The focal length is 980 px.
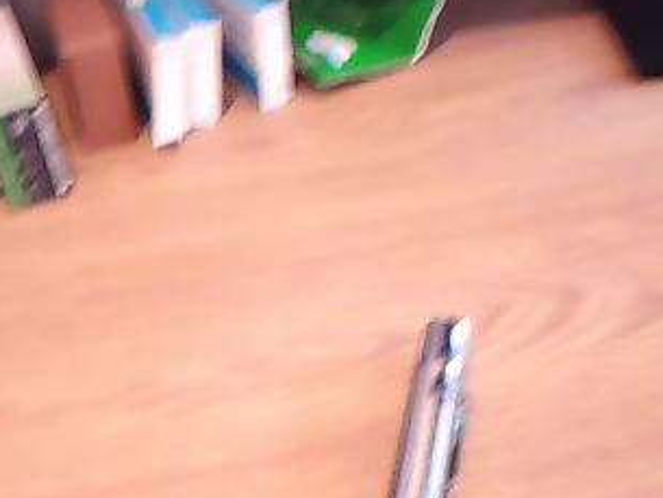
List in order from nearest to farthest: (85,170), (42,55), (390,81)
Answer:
(85,170)
(390,81)
(42,55)

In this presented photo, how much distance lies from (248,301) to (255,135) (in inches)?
5.41

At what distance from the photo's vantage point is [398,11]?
1.805ft

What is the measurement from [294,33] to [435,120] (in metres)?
0.11

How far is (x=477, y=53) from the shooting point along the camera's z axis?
544 millimetres

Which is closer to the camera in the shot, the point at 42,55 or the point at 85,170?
the point at 85,170

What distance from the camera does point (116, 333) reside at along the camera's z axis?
0.37 metres

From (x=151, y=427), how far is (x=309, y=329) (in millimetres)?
72

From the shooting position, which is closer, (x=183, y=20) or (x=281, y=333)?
(x=281, y=333)

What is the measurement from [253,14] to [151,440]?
0.24 metres

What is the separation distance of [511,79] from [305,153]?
0.11 meters

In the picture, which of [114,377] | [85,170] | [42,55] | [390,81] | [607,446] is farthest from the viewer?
[42,55]

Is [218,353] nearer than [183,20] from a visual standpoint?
Yes

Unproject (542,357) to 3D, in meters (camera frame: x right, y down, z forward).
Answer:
(0.071, 0.037, 0.338)

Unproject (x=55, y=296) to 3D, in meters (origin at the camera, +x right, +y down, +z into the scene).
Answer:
(-0.113, 0.019, 0.397)

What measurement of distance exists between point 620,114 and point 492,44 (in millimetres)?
102

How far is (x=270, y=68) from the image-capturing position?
1.655 feet

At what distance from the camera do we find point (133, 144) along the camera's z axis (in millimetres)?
503

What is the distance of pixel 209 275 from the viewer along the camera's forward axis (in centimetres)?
40.0

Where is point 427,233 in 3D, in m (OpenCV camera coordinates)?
(0.039, -0.006, 0.407)

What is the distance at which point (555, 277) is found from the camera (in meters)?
0.37

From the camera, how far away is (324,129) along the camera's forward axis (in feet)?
1.62

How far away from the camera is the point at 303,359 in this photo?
0.35 metres
